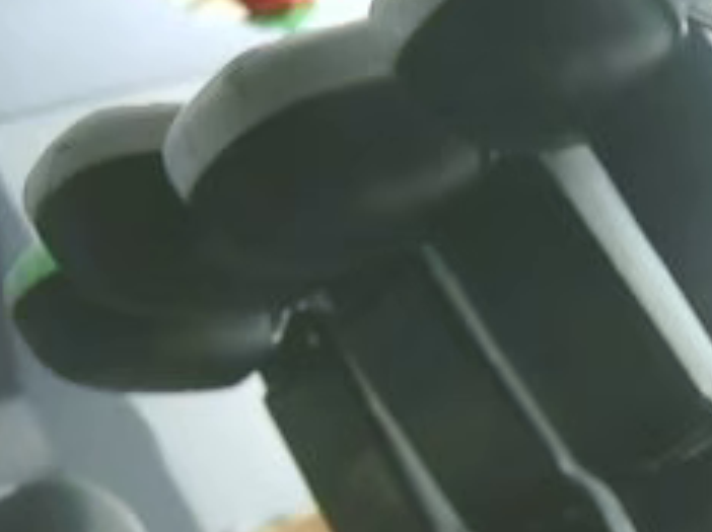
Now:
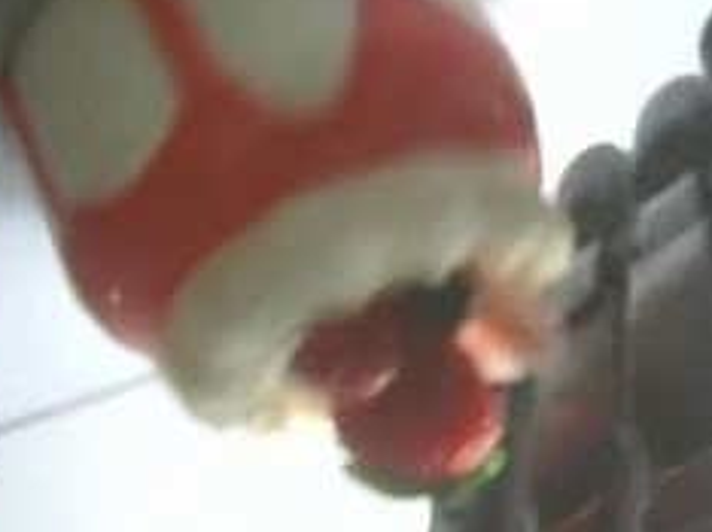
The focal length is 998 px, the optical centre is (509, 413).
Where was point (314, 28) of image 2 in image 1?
out of view
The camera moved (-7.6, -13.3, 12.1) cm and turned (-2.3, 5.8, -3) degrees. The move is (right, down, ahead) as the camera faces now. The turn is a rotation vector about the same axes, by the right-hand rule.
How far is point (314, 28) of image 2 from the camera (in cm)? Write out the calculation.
Match in image 1: out of view, so can't triangulate
Depth ≈ 11.1 cm
